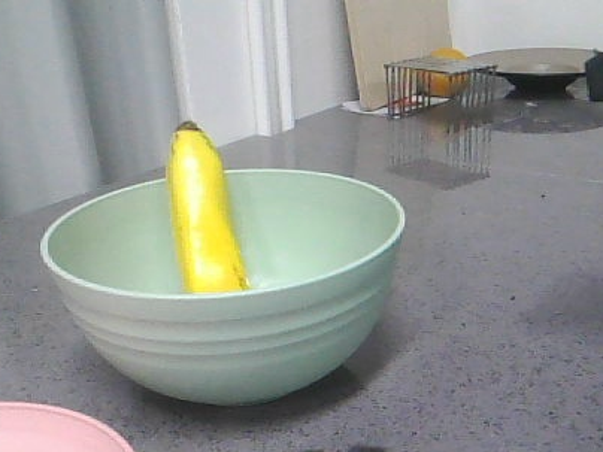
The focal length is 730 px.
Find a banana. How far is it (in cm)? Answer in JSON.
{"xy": [208, 246], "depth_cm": 45.0}
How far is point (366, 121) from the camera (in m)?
0.969
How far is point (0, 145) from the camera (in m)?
0.702
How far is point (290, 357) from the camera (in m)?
0.355
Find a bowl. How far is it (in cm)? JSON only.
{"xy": [317, 234], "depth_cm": 48.8}
